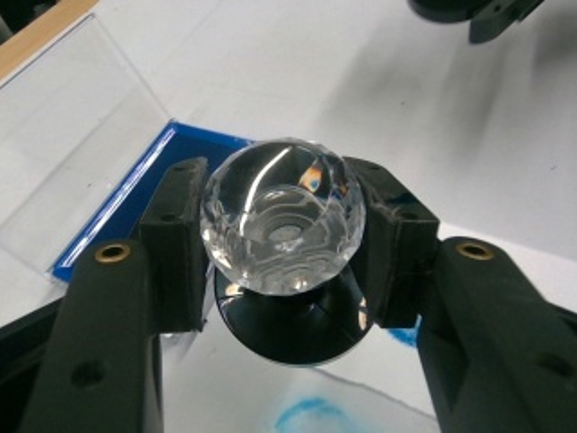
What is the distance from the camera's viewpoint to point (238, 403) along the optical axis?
0.182 m

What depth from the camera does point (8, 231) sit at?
24.8 centimetres

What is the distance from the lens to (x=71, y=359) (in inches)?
1.95

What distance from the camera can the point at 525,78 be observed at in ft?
0.990

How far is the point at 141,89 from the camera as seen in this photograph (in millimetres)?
331

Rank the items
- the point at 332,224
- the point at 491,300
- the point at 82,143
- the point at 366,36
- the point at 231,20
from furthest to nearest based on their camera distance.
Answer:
the point at 231,20
the point at 366,36
the point at 82,143
the point at 332,224
the point at 491,300

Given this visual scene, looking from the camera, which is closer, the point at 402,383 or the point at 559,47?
the point at 402,383

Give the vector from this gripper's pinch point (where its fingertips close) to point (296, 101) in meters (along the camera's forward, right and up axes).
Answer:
(0.198, 0.011, 0.084)

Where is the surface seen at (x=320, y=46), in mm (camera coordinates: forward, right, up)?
(348, 27, 150)

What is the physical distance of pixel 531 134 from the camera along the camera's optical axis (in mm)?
269

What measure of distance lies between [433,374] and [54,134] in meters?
0.248

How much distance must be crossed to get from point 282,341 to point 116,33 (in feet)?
1.315

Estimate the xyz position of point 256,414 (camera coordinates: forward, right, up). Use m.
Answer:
(0.179, -0.015, -0.091)

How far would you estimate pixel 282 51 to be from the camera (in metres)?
0.348

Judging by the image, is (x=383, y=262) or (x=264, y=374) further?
(x=264, y=374)

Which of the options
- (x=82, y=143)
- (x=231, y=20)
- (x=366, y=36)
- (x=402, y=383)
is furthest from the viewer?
(x=231, y=20)

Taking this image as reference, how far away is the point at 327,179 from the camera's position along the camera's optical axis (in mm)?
87

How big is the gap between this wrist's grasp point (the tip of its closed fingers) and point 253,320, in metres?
0.035

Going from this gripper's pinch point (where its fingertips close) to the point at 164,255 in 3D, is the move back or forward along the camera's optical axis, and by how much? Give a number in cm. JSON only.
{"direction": "back", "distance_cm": 3.0}

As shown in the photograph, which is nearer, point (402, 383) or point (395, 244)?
point (395, 244)

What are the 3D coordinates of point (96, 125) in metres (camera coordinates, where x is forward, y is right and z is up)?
(0.307, -0.158, 0.075)

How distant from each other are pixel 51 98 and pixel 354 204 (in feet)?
0.713

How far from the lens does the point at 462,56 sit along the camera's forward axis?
322 mm

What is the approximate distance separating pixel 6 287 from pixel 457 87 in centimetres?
33.7

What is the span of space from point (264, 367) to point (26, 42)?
0.461 metres

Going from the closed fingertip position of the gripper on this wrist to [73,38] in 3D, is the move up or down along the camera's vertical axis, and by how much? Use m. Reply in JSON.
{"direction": "up", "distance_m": 0.101}

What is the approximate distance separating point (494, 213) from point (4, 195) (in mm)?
322
